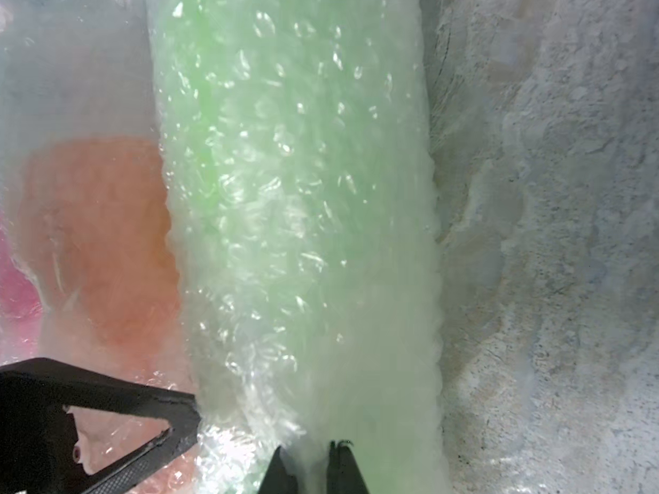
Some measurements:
> you're the gripper. is the bubble wrap near (x=289, y=44) less than 4 cm from your fingertips?
No.
